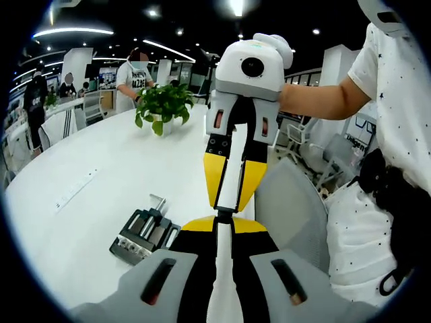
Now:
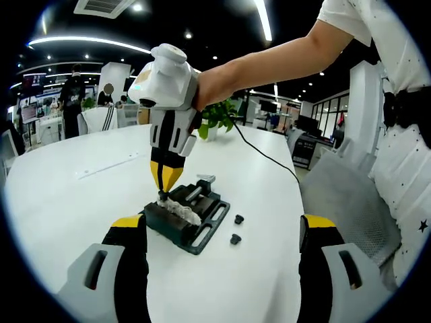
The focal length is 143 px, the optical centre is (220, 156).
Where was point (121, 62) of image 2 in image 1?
[83, 47]
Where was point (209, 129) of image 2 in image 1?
[163, 125]
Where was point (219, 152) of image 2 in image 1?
[174, 152]
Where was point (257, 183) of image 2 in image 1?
hidden
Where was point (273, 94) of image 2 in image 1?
hidden
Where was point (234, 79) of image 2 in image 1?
moved
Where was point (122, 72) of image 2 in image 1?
[84, 56]
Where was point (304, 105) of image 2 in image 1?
hidden
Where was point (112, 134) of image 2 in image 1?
[73, 142]
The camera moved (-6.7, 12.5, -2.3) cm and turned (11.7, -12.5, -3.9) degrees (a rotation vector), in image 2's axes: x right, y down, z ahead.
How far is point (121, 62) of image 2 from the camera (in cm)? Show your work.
Match in image 1: (83, 47)
Lens distortion: too large to triangulate
Depth by eye ≈ 338.4 cm
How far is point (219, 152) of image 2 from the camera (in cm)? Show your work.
Match in image 1: (174, 152)
Lens distortion: small
Corrected for the turn = (174, 152) rotated by (-11.7, 12.5, 3.9) degrees = (206, 179)
Disparity in y = 179 - 152 = 27 px
Pixels from centre = 179 - 156 = 23 px
Depth = (focal length × move down - pixels from centre × move ahead) / disparity = (143 × 12.5 - 23 × (-2.3)) / 27 = (1787.5 - (-52.9)) / 27 = 1840.4 / 27 = 68.2 cm
